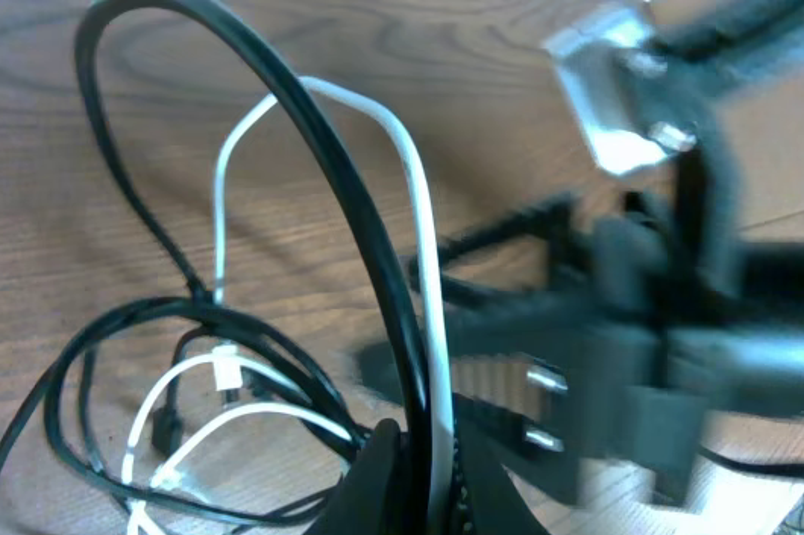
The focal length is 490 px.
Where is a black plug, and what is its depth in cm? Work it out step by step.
Location: (167, 431)
Opposite edges: (166, 457), (169, 408)
Apparent span = √((169 - 166)² + (457 - 408)²) = 49 px
Actual span ≈ 3.2 cm
Distance = focal length · actual span / apparent span = 490 · 3.2 / 49 = 32.0 cm
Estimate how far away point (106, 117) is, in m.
0.355
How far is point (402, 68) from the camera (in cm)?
51.0
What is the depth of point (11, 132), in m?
0.323
